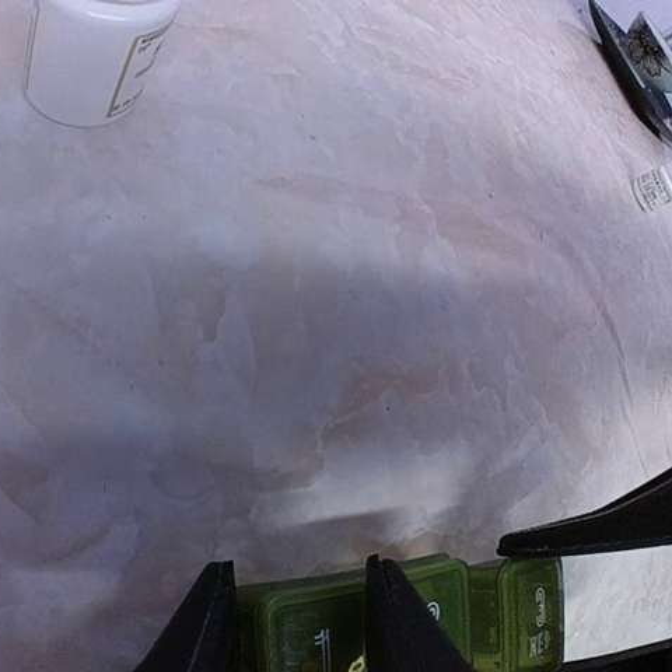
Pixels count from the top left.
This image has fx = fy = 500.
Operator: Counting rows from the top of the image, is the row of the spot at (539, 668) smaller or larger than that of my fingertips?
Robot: larger
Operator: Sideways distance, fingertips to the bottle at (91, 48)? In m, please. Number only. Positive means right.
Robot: -0.044
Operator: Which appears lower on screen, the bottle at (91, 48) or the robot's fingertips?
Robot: the robot's fingertips
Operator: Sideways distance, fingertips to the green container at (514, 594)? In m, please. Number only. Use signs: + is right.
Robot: +0.054
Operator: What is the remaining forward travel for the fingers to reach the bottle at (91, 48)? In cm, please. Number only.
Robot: 4.4
